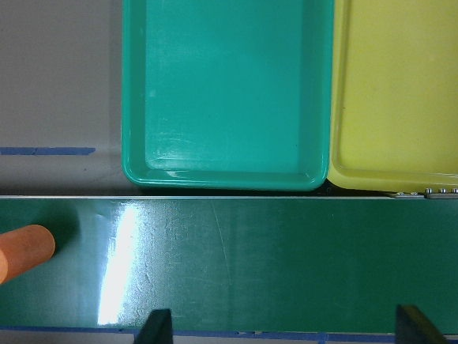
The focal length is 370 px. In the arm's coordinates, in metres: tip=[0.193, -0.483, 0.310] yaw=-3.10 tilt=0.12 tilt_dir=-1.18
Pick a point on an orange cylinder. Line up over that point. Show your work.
Orange cylinder: pixel (27, 246)
Spot straight below the gripper: (275, 236)
Error right in the picture ~ -0.253 m
Error up in the picture ~ -0.001 m
Picture right, in the arm's axes = (cos(yaw), sin(yaw)) = (cos(-3.10), sin(-3.10)) = (-0.999, -0.042)
Picture up, in the arm's axes = (-sin(yaw), cos(yaw)) = (0.042, -0.999)
Move = error right * picture right + error up * picture up = -0.253 * (-0.999, -0.042) + (-0.001) * (0.042, -0.999) = (0.253, 0.012) m
Goal = tip + move = (0.193, -0.483) + (0.253, 0.012) = (0.446, -0.471) m
Length of the move = sqrt(0.253**2 + 0.012**2) = 0.253 m
Lined up before the move (within 0.02 m)? 0.253 >= 0.02, so no
